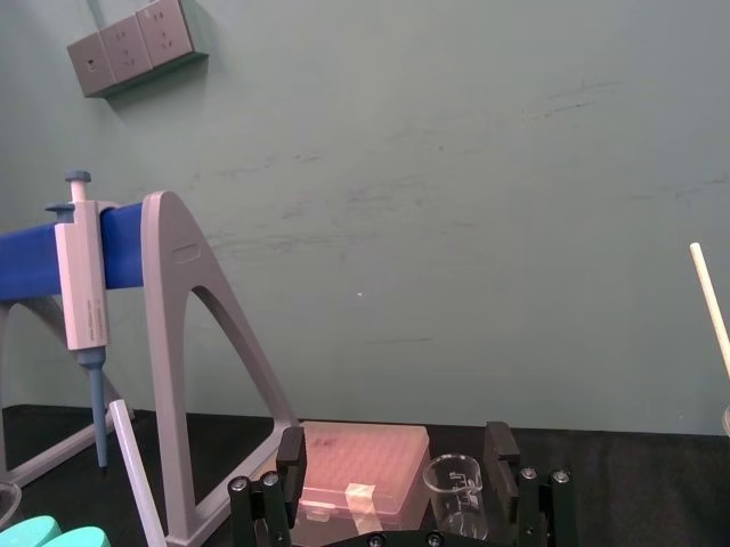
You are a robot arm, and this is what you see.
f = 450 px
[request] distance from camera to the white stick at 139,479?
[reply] Approximately 19.3 cm.
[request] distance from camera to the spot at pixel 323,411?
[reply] Approximately 86.7 cm.
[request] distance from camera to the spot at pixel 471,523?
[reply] Approximately 30.0 cm.
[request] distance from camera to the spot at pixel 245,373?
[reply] Approximately 89.7 cm.
